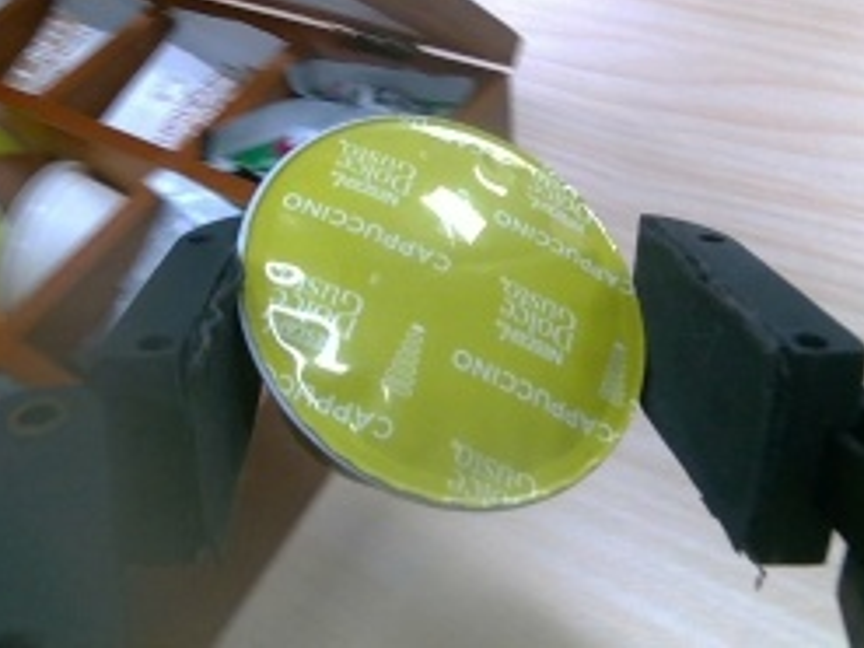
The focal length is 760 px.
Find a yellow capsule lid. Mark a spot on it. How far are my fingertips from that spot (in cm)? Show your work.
Where the fingertips would meet: pixel (443, 271), depth ≈ 11.2 cm
Yellow capsule lid: pixel (442, 316), depth ≈ 8.6 cm
Ahead = object depth - fingertip depth = 8.6 - 11.2 = -2.6 cm
Right of the fingertips ≈ -0.2 cm
Down from the fingertips ≈ 0.4 cm
Total distance = √(ahead² + right² + down²) = √((-2.6)² + (-0.2)² + 0.4²) = 2.6 cm
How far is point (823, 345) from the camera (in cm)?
7.0
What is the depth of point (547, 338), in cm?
8.7
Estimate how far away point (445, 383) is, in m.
0.083
